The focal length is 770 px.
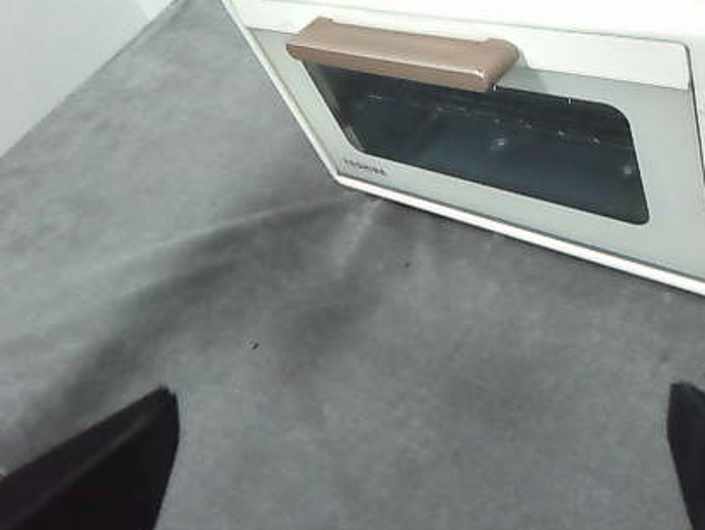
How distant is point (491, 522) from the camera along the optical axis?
0.406 meters

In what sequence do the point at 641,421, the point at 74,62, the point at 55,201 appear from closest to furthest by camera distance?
the point at 641,421, the point at 55,201, the point at 74,62

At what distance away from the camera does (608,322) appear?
1.465 ft

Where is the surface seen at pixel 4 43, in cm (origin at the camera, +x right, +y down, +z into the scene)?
(-65.6, -42.1, 150.7)

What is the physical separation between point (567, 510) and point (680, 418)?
30.3 centimetres

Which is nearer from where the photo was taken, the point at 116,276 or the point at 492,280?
the point at 492,280

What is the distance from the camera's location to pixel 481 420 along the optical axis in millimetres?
443

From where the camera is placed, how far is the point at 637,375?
1.374 feet

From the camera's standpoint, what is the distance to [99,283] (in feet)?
2.191

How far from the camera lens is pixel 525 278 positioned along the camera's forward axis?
49.1 cm

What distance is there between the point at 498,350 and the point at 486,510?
0.320 feet

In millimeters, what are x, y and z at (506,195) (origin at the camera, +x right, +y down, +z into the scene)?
(95, -43, 464)

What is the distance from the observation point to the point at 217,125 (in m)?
0.750

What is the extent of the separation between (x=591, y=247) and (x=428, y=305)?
4.63 inches

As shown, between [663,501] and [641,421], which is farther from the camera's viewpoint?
[641,421]

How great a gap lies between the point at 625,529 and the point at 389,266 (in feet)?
0.786

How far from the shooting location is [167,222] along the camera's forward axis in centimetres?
68.3
